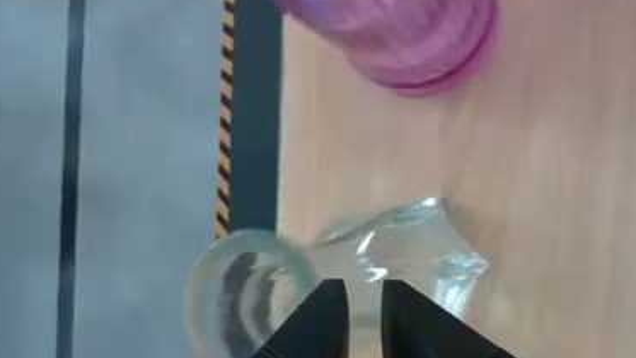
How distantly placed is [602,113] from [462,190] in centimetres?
5.8

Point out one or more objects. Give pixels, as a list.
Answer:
- clear vase (404, 259)

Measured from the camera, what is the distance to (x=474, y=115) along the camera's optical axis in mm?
226

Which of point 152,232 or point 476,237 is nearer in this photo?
point 476,237

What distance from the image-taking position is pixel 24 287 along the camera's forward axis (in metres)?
1.80

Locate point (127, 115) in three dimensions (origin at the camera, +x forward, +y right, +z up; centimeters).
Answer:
(165.5, -56.9, 18.9)

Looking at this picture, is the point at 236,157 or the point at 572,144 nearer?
the point at 572,144

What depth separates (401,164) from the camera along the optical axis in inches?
9.34

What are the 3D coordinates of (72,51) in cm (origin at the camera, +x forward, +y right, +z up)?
(177.5, -78.2, 40.3)

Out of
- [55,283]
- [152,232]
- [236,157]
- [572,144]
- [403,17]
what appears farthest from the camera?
[55,283]

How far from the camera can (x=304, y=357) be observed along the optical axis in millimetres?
71

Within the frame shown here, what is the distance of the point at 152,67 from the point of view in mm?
1624

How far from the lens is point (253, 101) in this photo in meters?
1.45

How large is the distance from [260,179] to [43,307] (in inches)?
36.05

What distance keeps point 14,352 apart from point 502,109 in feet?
6.61

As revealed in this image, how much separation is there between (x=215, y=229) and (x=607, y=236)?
1349mm

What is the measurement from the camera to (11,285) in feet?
6.02

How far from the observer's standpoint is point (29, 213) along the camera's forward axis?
181.5 centimetres
